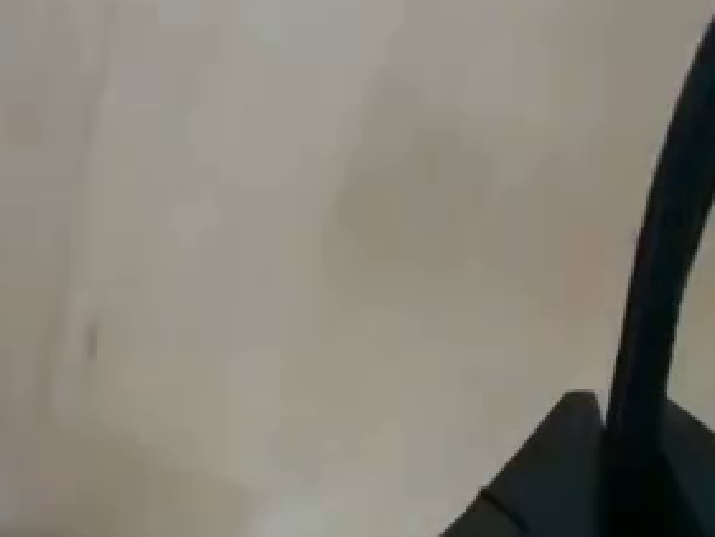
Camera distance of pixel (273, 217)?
6 in from the camera.
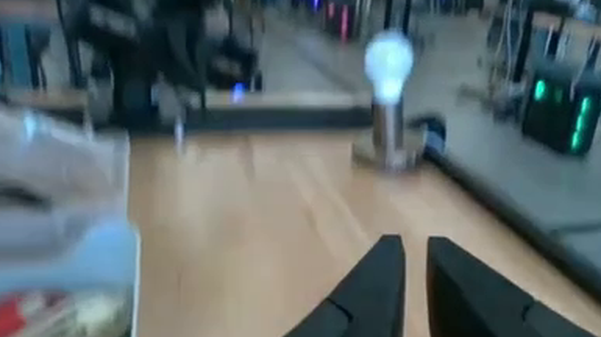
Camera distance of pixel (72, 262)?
13 in from the camera.
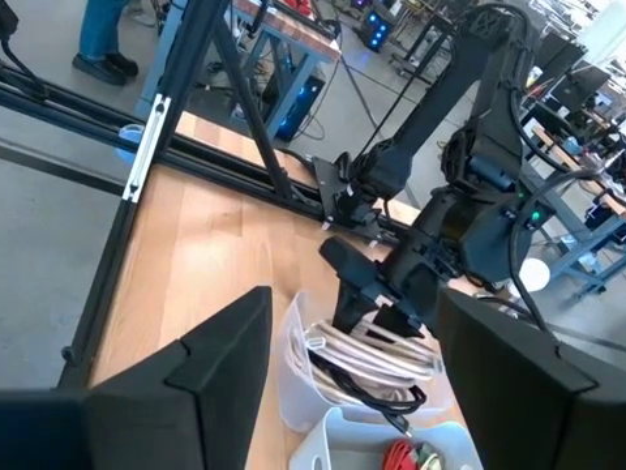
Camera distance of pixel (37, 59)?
81 in from the camera.
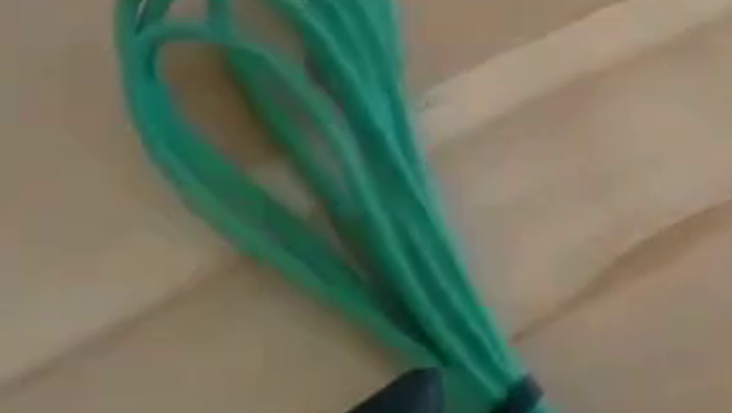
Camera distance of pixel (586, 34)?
6 in from the camera.
